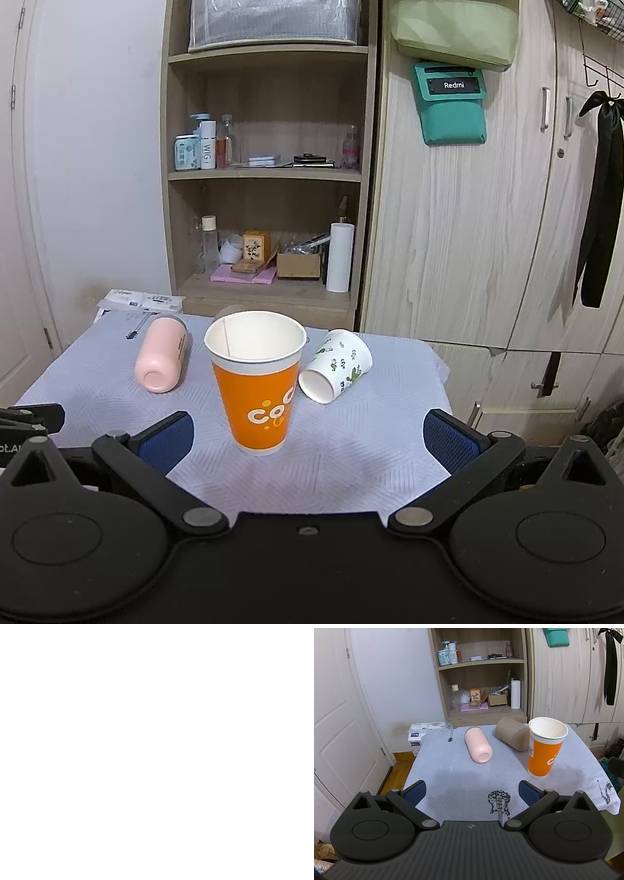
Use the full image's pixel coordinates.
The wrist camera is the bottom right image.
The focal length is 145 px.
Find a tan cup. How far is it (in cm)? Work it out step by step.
Position in the image: (511, 736)
Endpoints: (508, 744), (520, 723)
Size in pixels = sqrt((520 - 508)^2 + (744 - 723)^2) = 24 px
True size: about 7.3 cm
Distance from the camera = focal length * true size / size in pixels = 145 * 7.3 / 24 = 44.1 cm
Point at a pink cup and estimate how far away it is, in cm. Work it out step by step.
Position in the image: (478, 746)
Endpoints: (468, 749), (488, 741)
Size in pixels = sqrt((488 - 468)^2 + (749 - 741)^2) = 22 px
True size: about 6.1 cm
Distance from the camera = focal length * true size / size in pixels = 145 * 6.1 / 22 = 40.2 cm
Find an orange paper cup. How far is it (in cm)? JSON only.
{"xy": [544, 750], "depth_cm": 26.5}
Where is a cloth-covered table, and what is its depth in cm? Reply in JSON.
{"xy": [461, 780], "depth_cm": 36.1}
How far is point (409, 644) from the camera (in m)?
0.84
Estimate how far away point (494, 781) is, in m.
0.35
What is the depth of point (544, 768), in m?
0.30
